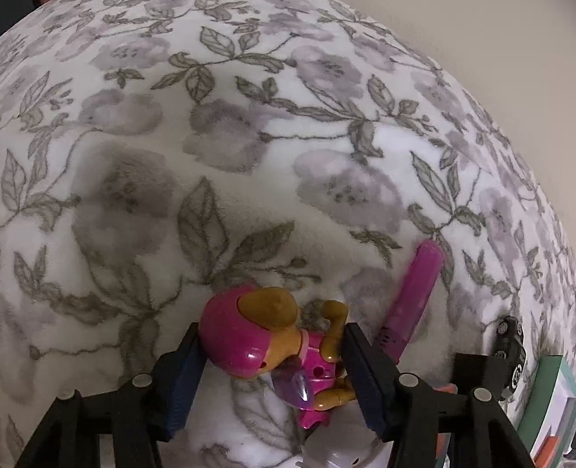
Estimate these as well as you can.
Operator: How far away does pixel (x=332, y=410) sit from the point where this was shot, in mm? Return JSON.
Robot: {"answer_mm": 111}
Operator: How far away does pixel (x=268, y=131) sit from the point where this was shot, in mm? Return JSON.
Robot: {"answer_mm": 158}
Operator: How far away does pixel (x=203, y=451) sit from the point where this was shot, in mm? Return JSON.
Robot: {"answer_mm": 95}
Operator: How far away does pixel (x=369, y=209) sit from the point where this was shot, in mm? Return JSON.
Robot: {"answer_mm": 159}
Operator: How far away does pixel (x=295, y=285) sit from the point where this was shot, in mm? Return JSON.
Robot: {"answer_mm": 133}
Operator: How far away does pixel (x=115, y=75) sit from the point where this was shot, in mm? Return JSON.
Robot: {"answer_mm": 147}
